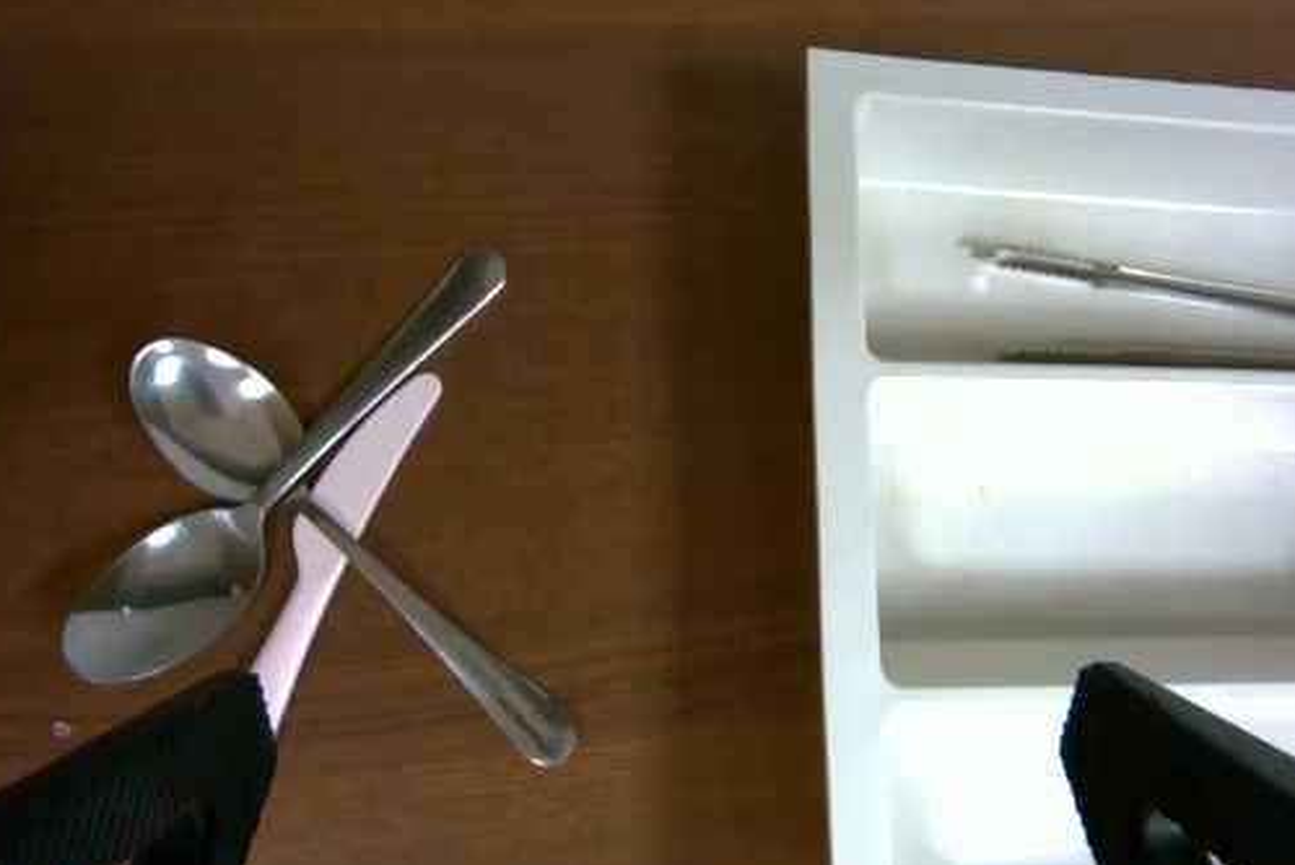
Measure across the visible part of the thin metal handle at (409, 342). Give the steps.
True span ≈ 12.3 cm
Edges: (253, 500), (500, 252)
Span in pixels = sqrt((500 - 253)^2 + (500 - 252)^2) = 350 px
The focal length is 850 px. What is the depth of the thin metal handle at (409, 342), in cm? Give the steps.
Distance from the camera = focal length * true span / span in pixels = 850 * 12.3 / 350 = 29.9 cm
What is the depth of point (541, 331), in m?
0.314
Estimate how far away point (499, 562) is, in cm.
29.4
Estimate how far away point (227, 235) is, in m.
0.309
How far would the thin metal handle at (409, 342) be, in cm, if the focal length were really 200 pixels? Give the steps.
Distance from the camera = focal length * true span / span in pixels = 200 * 12.3 / 350 = 7.0 cm
